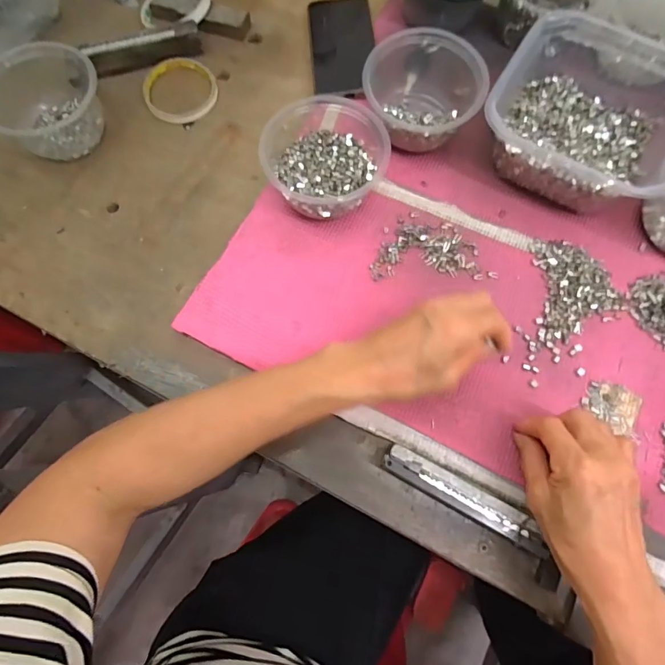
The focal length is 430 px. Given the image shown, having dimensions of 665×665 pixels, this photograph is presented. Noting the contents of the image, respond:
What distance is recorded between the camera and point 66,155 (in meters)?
0.46

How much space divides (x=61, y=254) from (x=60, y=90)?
18.2 cm

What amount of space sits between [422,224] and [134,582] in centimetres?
83.9

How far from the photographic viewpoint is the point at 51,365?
2.700ft

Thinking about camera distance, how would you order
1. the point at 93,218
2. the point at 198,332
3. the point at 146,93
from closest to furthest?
1. the point at 198,332
2. the point at 93,218
3. the point at 146,93

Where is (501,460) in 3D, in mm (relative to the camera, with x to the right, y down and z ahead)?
(141, 107, 358)

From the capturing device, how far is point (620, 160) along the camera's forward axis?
16.84 inches

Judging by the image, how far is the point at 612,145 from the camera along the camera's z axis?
0.44 m

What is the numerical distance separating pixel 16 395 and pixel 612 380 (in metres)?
0.92

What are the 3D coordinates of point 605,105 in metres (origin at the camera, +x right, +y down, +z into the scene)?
(0.282, -0.235, 0.444)

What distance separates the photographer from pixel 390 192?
43.6 centimetres

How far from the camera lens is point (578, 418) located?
0.32 metres

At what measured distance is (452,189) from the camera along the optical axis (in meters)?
0.44

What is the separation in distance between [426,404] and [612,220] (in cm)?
26.7

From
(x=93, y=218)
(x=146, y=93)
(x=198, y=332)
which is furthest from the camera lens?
(x=146, y=93)

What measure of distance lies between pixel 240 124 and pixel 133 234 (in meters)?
0.17

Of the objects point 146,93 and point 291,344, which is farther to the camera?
point 146,93

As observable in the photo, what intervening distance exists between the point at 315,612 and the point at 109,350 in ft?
1.22

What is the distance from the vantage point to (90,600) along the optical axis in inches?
9.34

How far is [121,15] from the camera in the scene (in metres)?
0.54

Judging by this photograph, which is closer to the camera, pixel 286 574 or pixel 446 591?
pixel 286 574

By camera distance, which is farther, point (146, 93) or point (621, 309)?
point (146, 93)

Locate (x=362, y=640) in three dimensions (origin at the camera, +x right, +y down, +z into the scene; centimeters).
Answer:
(3.5, 36.5, 50.8)
